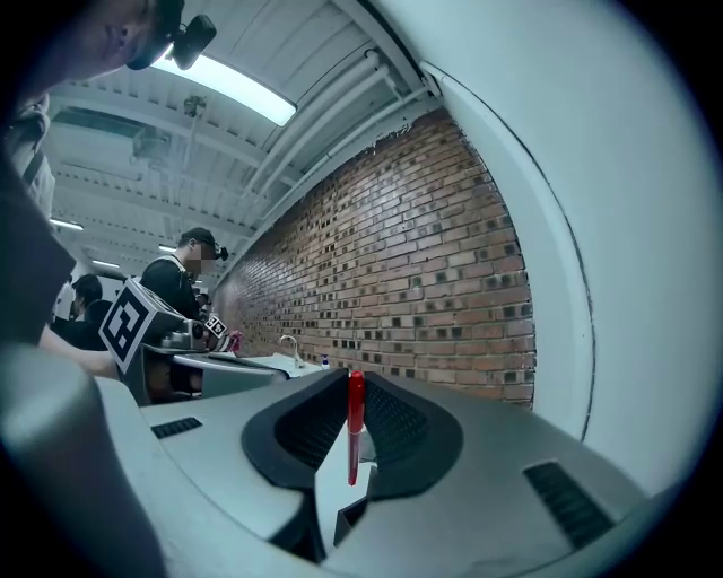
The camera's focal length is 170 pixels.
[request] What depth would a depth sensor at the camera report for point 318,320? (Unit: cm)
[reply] approx. 117.8cm
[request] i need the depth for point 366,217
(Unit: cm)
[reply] approx. 103.2cm
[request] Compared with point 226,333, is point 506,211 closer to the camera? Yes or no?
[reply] yes
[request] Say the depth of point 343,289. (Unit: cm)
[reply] approx. 105.9cm
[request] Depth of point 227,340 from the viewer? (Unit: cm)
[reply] approx. 66.8cm
